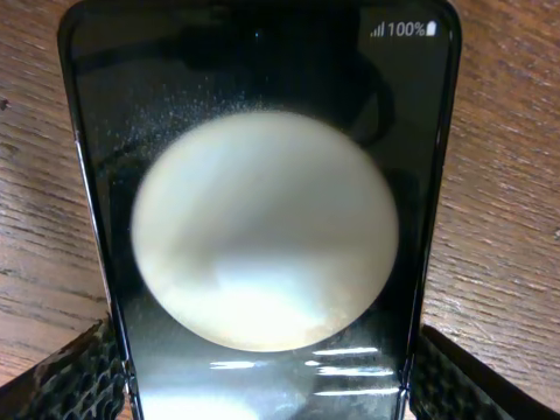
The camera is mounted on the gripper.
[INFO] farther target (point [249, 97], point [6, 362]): Point [6, 362].
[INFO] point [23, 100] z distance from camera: 79 millimeters.
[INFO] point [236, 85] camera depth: 70 millimeters.
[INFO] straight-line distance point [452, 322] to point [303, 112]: 69 millimeters.
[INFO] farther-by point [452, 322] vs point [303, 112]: 28 millimeters.
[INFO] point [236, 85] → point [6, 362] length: 98 millimeters.
